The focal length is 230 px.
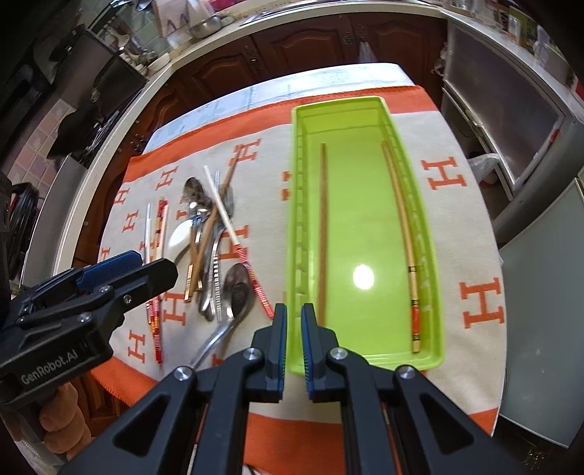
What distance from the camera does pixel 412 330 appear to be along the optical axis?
6.27 inches

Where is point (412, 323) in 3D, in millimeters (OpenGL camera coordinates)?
(100, -60, -162)

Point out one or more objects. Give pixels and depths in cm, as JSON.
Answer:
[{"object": "green tray", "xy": [365, 106], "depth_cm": 22.3}]

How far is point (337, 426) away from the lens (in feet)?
0.491

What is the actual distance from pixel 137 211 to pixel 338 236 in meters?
0.368

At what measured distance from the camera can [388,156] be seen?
218mm

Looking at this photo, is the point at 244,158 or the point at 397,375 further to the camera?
the point at 244,158

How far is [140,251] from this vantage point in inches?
11.80

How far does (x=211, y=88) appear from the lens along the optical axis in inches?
27.33

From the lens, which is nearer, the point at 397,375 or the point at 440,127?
the point at 397,375

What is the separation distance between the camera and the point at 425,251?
15.2 centimetres

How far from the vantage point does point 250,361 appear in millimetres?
73

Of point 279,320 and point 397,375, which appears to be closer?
point 397,375

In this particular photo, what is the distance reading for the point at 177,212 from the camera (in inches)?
11.69

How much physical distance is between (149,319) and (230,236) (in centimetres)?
16.4

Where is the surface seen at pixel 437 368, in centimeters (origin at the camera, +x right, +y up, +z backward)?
(12.3, -9.9, -14.2)

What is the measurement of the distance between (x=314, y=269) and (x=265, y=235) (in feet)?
0.218

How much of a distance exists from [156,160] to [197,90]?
57.4cm
